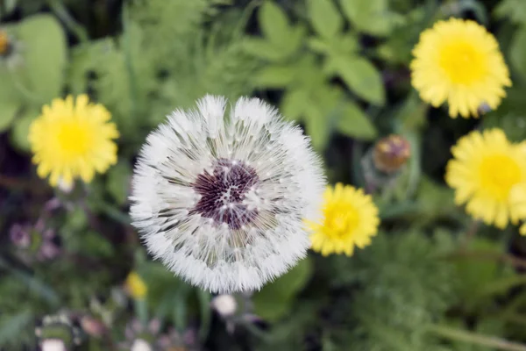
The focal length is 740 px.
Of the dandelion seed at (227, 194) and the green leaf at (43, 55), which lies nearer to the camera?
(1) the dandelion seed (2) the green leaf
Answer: 1
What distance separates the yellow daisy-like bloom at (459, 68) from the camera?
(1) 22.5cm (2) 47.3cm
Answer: 1
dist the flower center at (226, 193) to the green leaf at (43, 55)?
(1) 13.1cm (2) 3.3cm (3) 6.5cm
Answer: 1
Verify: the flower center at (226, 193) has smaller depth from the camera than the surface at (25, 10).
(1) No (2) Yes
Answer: 2
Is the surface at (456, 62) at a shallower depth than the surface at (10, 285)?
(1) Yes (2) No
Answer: 1
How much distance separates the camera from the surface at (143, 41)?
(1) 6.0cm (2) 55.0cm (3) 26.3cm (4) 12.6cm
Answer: 3
